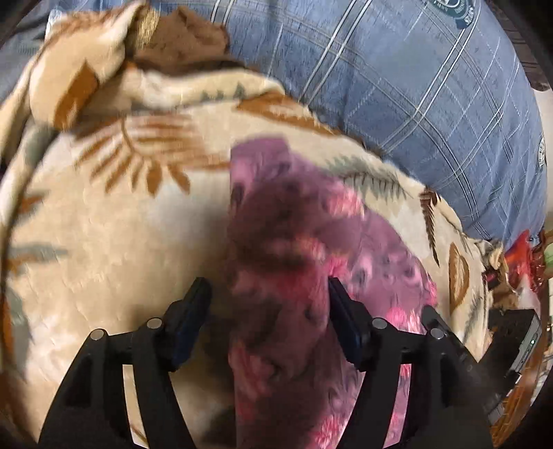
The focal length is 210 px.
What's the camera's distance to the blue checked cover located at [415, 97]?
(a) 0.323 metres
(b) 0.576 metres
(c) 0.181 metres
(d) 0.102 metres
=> (c) 0.181 metres
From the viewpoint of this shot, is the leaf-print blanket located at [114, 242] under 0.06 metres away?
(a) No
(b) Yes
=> (a) No
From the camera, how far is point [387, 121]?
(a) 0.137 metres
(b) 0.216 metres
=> (b) 0.216 metres
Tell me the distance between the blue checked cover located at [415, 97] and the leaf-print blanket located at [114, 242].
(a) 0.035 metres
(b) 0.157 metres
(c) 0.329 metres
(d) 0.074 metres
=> (c) 0.329 metres
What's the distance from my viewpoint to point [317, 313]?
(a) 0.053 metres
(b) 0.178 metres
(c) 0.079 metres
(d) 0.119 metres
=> (c) 0.079 metres
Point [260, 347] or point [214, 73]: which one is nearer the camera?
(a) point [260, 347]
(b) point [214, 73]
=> (a) point [260, 347]
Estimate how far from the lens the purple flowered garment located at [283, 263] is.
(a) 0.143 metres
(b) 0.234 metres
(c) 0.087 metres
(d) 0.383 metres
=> (c) 0.087 metres
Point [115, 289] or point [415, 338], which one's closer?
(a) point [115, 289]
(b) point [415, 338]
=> (b) point [415, 338]
